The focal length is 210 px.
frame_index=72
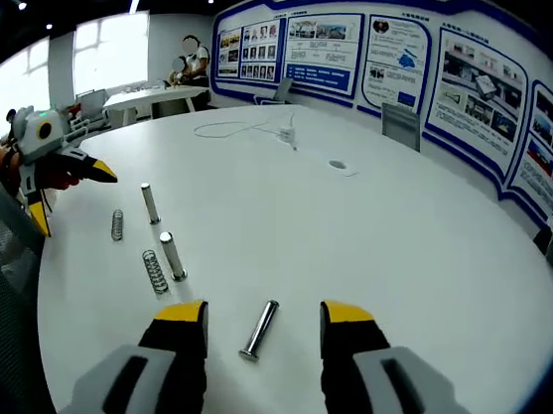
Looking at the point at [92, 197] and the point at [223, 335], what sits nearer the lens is the point at [223, 335].
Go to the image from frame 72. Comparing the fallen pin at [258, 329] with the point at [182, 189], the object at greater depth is the point at [182, 189].
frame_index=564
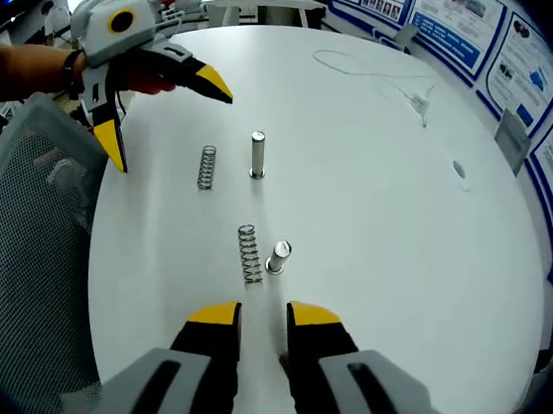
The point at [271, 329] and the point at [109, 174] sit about 0.267 m from each other.
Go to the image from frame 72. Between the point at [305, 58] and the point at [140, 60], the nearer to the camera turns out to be the point at [305, 58].
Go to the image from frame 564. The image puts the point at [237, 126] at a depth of 0.263 m.
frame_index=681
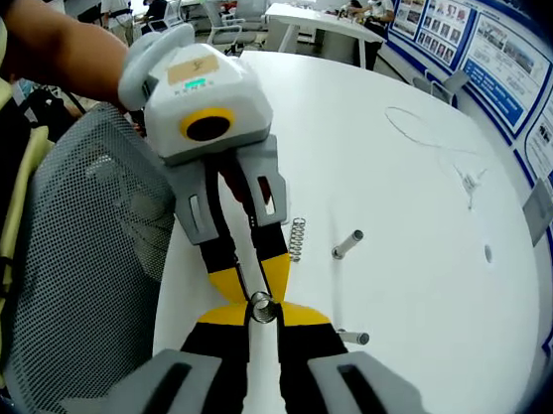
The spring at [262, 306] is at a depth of 0.116 m.
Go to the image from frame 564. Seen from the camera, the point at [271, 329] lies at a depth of 0.159 m.
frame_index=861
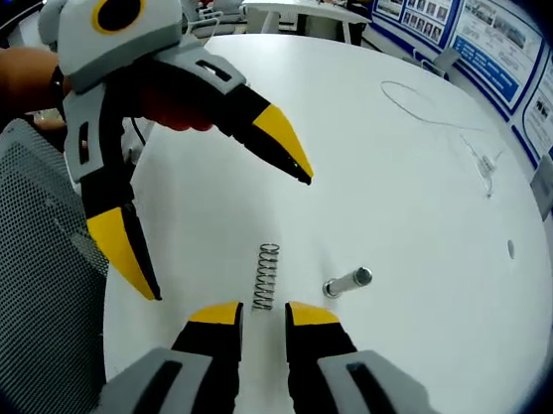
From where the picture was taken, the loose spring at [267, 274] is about 0.161 m away.
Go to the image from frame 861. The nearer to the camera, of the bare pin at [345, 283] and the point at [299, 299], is the bare pin at [345, 283].
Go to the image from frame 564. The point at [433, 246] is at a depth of 0.212 m.
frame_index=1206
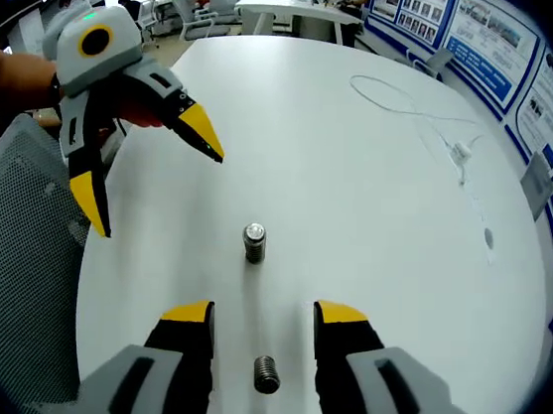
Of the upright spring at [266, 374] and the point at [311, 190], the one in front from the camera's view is the upright spring at [266, 374].
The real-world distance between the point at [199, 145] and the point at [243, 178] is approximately 0.083 m.
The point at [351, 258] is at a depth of 0.192 m.
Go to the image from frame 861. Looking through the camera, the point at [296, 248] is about 0.174 m away.
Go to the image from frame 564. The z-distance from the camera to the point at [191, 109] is 0.274 m.
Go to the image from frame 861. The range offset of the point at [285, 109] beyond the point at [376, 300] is 0.111 m.
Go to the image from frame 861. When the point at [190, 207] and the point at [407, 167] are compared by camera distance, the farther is the point at [407, 167].
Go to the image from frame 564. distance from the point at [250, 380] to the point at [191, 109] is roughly 0.346 m
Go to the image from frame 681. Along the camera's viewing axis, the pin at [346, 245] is 0.214 m out.
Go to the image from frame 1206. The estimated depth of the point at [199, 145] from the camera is 0.146 m.
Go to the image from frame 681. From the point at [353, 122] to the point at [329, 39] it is 2.547 m.
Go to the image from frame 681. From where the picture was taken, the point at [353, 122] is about 0.393 m away.
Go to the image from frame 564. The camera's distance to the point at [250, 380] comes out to 0.134 m.
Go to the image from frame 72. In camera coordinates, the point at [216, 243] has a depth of 0.237 m.
